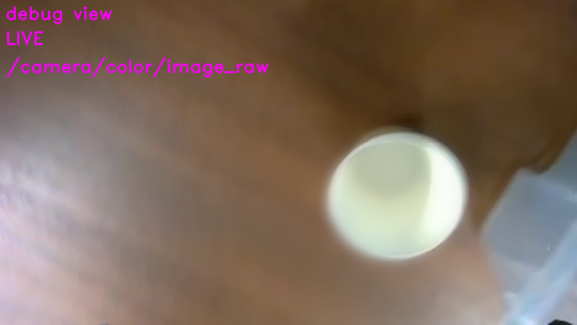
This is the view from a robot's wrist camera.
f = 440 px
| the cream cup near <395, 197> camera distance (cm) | 32.2 |
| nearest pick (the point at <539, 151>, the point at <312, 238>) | point at <539, 151> |
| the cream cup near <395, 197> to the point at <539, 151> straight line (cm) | 11.1 |
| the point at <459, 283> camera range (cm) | 33.9 |
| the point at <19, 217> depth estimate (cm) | 39.1 |
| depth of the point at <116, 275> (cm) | 39.0 |
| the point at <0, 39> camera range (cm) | 35.4 |
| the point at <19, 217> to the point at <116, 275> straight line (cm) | 9.3 |
